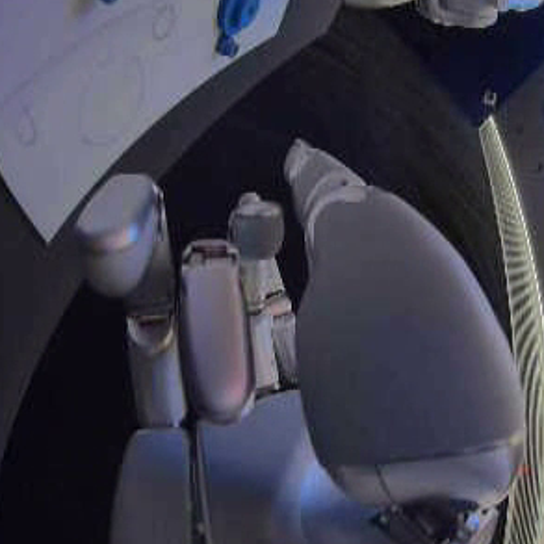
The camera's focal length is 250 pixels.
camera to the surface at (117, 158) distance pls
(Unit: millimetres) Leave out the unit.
211
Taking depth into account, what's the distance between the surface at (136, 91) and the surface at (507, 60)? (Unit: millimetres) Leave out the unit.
3196
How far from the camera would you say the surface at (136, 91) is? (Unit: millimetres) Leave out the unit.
177
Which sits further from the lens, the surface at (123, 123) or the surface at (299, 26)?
surface at (299, 26)
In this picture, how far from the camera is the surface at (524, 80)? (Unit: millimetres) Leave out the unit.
1367
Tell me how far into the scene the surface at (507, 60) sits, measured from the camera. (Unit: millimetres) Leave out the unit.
1387
